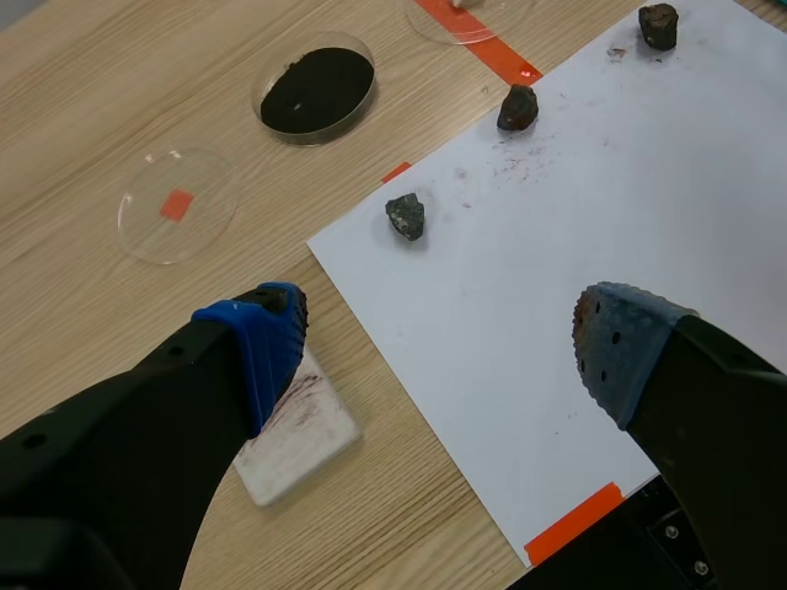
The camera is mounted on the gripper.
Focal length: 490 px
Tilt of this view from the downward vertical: 25 degrees
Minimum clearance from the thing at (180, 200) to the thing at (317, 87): 3.4 centimetres
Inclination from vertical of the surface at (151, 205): 90 degrees
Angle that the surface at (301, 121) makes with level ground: 3 degrees
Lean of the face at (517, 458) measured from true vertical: 89 degrees
